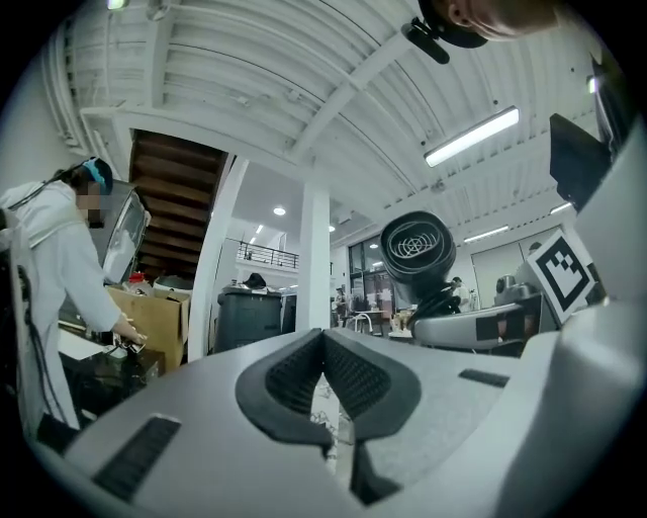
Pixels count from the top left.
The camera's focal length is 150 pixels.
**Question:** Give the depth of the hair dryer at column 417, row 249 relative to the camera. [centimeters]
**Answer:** approximately 12.7 centimeters

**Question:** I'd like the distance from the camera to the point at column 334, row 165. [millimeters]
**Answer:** approximately 1746 millimeters

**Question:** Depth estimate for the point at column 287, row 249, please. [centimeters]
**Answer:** approximately 756.5 centimeters

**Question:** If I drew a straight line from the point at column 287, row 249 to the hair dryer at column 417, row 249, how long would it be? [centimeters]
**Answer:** approximately 766.2 centimeters

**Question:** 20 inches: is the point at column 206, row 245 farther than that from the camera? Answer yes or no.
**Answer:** yes

